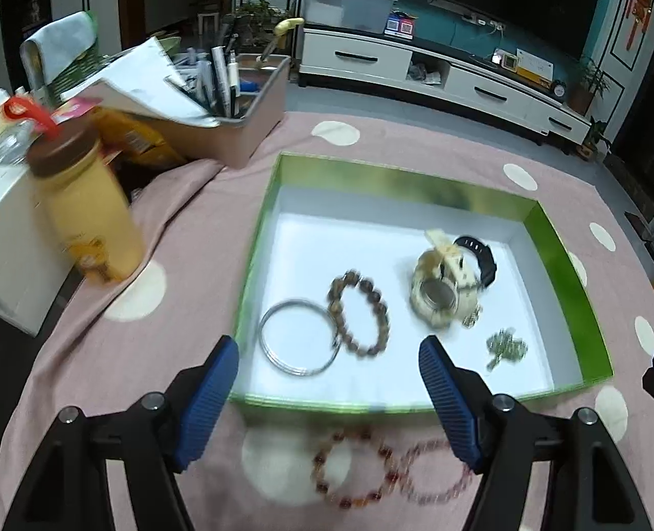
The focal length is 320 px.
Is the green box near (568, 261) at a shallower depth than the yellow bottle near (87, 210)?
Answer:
No.
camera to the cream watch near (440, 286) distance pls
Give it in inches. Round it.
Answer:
10 in.
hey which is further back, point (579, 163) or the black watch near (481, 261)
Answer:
Point (579, 163).
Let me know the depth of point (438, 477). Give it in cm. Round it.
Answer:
18 cm.
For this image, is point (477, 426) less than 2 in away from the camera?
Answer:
No.
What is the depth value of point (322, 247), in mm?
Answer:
294 mm.
